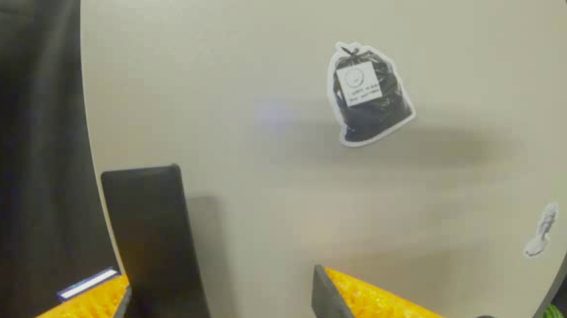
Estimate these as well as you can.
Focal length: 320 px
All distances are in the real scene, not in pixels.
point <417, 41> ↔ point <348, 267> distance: 146 millimeters
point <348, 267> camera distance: 164 millimeters
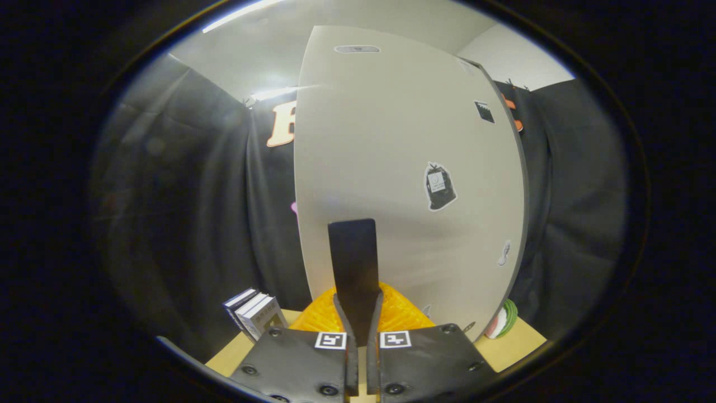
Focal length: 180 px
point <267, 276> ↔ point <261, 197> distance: 487 millimeters
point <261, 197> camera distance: 848 millimeters
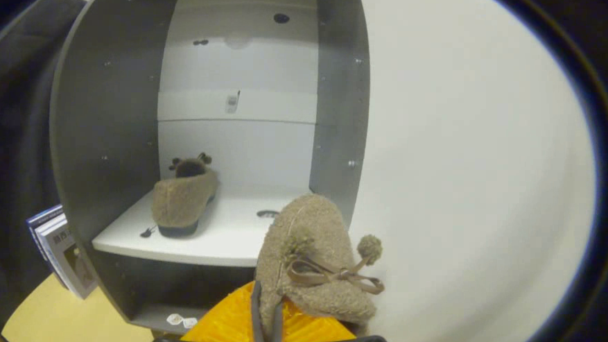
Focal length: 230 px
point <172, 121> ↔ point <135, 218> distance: 265 millimeters
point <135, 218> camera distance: 272 millimeters
